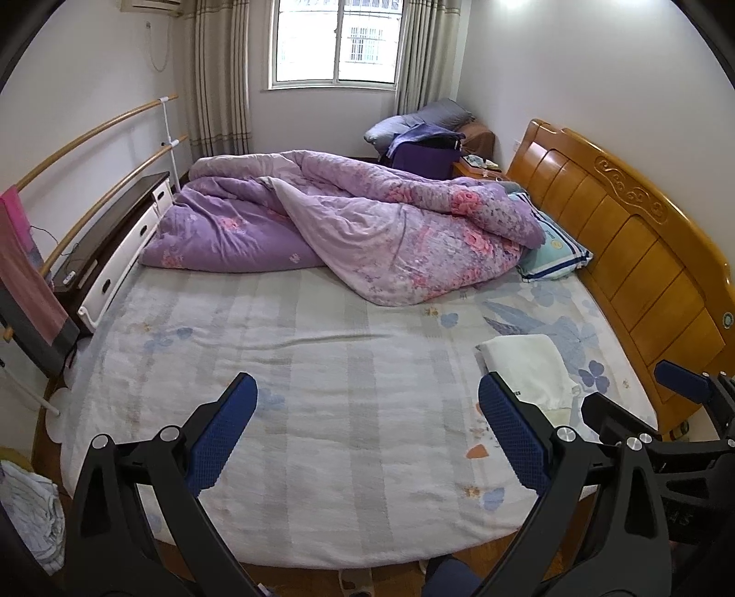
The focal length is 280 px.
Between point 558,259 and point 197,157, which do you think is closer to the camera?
point 558,259

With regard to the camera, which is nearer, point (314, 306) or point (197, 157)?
point (314, 306)

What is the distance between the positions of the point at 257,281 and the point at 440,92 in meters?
2.928

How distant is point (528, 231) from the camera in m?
0.895

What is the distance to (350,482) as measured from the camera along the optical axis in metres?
0.511

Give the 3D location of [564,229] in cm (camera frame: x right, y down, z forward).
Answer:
(100.9, -33.6, 115.4)

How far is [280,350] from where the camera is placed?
0.736 metres

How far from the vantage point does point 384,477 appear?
1.723 ft

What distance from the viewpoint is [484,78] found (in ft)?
6.209

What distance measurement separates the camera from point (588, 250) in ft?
3.263

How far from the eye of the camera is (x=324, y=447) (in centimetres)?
56.2

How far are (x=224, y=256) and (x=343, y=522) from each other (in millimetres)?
883

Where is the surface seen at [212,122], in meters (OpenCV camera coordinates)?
(-1.713, -1.919, 2.330)

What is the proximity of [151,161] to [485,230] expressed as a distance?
2.397 m

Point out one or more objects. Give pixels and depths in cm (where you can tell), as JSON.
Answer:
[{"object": "wooden headboard", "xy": [643, 256]}, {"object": "bed", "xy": [321, 367], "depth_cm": 71.2}]

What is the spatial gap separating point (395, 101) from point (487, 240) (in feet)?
7.951

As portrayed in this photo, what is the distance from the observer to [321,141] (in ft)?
9.169

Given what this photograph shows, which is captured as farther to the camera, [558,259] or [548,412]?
[558,259]
